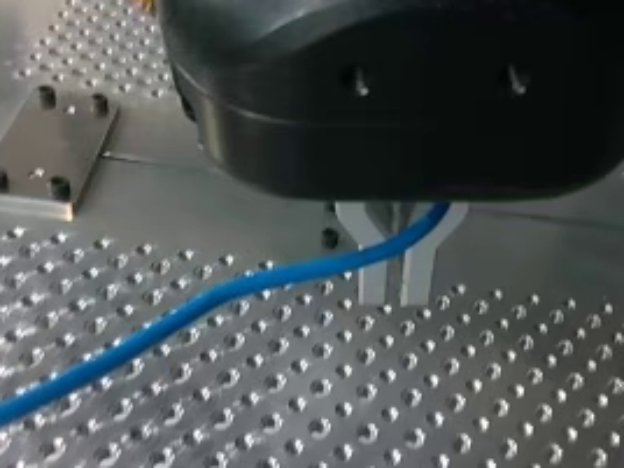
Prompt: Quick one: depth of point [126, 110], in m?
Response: 0.435 m

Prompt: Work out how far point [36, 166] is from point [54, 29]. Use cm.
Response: 16.0 cm

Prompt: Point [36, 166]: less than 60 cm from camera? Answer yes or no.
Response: Yes

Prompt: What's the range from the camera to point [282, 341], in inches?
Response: 12.6 in

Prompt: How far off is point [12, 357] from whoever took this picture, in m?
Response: 0.295 m

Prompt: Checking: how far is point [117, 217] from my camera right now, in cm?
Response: 36.5 cm

